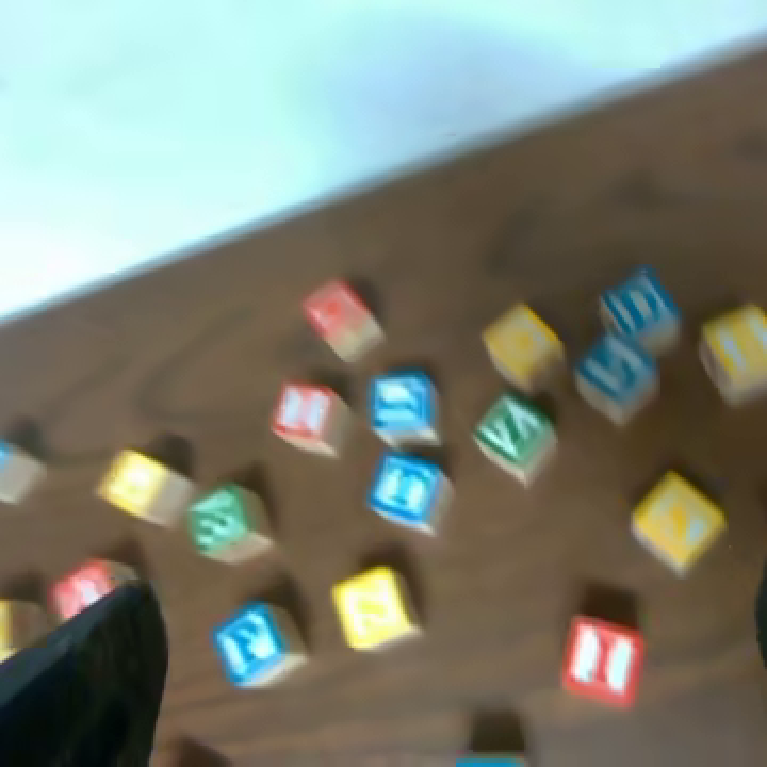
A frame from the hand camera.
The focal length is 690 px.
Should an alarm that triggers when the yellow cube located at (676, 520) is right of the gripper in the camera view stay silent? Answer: No.
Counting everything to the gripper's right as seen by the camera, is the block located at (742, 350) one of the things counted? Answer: Yes.
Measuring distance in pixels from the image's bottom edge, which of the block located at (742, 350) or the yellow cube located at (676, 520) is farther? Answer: The block.
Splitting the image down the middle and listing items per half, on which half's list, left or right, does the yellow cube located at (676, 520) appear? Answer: Right.
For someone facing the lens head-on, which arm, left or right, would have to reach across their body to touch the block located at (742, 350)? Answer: Right.
